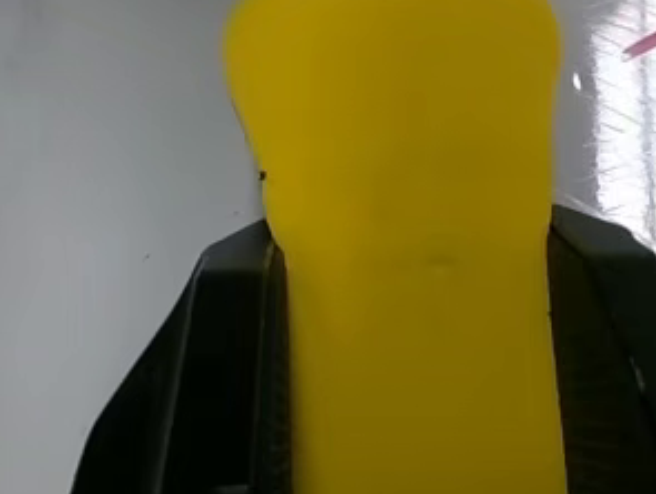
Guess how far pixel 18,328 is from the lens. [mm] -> Approximately 115 mm.
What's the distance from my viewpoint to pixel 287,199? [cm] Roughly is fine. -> Pixel 287,199 sits about 9 cm away.
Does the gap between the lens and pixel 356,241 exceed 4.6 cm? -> yes
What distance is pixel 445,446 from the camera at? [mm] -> Maybe 85 mm.
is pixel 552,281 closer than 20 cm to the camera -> yes
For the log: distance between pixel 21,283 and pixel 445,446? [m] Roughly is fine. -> About 0.06 m.
